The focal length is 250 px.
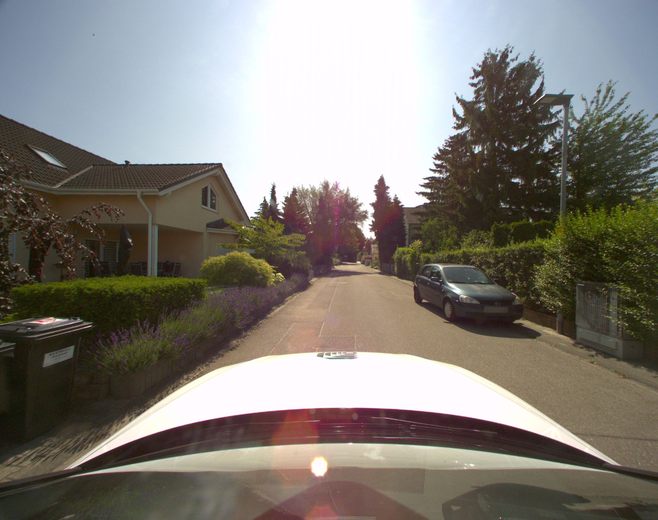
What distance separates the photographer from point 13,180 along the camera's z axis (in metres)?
4.06

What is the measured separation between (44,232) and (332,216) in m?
26.8

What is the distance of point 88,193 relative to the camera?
925 centimetres

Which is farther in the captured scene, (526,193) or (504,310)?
(526,193)

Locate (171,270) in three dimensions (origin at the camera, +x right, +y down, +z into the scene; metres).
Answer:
(-7.70, 0.56, 11.73)

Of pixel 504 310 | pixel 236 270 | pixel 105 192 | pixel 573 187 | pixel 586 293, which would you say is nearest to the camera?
pixel 586 293

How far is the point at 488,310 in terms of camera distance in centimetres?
540

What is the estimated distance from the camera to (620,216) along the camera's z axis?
4.22 meters

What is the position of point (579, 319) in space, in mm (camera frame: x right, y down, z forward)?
(4617, 1122, 4622)

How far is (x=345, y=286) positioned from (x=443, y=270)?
674cm

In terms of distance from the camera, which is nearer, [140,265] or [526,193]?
[140,265]

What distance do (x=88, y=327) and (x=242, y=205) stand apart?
15.1 meters

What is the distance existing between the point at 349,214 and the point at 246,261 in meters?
25.3

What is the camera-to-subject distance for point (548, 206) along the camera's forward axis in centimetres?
1746

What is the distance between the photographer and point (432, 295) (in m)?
7.21

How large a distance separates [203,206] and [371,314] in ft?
36.1

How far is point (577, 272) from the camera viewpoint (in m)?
4.86

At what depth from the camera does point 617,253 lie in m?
4.22

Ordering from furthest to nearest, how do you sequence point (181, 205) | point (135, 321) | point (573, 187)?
point (573, 187)
point (181, 205)
point (135, 321)

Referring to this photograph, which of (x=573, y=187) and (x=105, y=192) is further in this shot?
(x=573, y=187)

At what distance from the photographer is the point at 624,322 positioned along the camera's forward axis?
151 inches

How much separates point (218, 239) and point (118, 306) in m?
11.6

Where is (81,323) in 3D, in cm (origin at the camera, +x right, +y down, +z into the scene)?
(-242, 62, 236)
